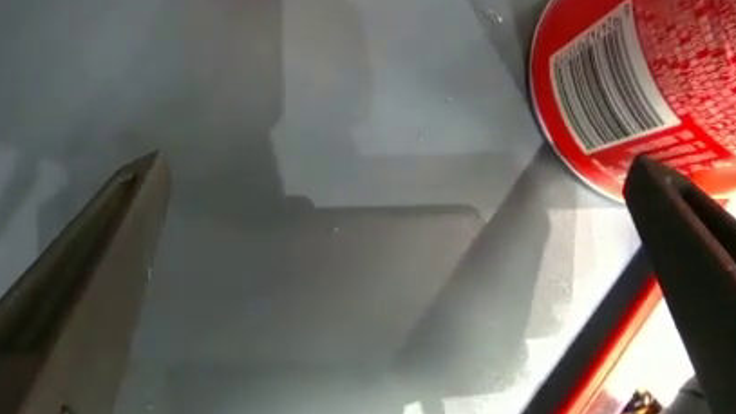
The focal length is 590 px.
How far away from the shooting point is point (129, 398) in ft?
0.460

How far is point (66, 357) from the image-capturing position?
81 millimetres

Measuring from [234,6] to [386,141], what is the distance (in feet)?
0.172

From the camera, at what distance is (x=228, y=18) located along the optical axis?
15.1cm

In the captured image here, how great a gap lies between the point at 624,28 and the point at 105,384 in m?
0.123

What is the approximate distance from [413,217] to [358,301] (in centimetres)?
2.6

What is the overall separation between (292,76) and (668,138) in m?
0.090

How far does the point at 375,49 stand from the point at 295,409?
0.093 metres

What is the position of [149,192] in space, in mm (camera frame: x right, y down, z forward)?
(-42, -3, 114)

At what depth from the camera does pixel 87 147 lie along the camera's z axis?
0.144 m

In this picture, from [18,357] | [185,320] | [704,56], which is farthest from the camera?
[185,320]

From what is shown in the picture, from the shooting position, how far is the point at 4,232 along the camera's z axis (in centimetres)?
14.1

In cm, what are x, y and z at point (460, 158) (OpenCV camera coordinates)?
(2.5, -1.3, 15.8)

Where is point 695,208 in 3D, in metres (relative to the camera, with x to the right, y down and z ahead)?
(0.061, 0.000, 0.111)

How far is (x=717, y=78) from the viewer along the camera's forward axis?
11.3 centimetres

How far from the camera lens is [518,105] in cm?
16.3

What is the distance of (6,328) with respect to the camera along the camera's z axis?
0.262 ft

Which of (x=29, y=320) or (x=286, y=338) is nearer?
(x=29, y=320)

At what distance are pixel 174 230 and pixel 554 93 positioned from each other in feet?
0.336

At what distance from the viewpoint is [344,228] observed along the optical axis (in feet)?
0.496

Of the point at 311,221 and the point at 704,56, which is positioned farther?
the point at 311,221

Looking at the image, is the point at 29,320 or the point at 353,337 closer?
the point at 29,320

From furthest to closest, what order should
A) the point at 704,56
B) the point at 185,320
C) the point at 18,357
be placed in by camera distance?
the point at 185,320, the point at 704,56, the point at 18,357
